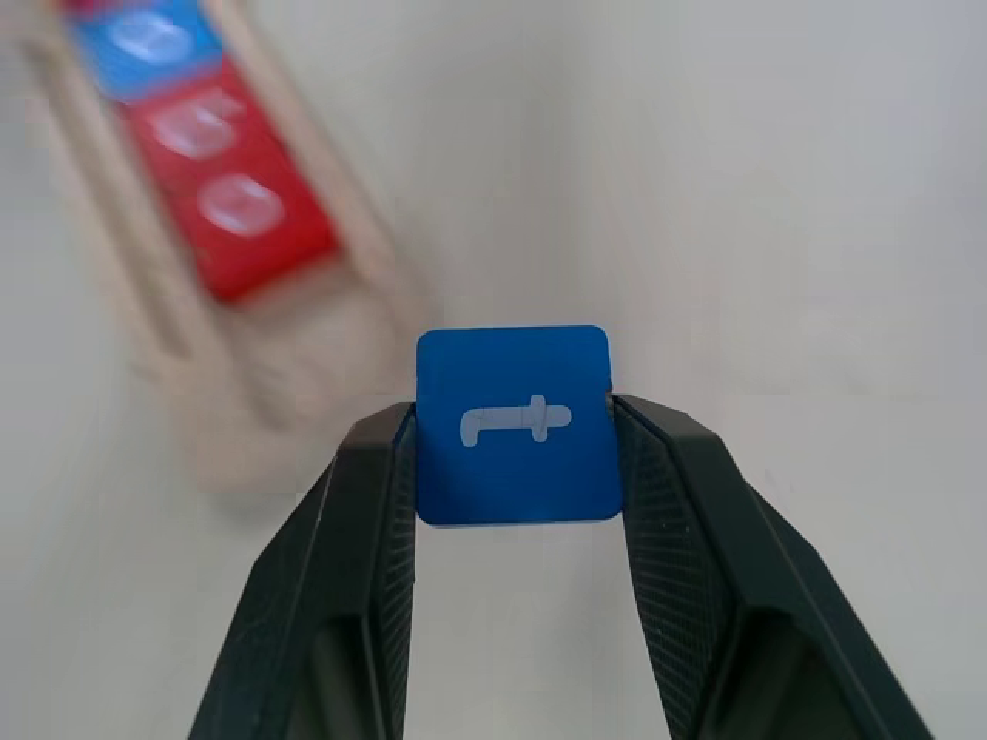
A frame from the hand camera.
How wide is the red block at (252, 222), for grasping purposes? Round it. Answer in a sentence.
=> The real-world width of the red block at (252, 222) is close to 3 centimeters.
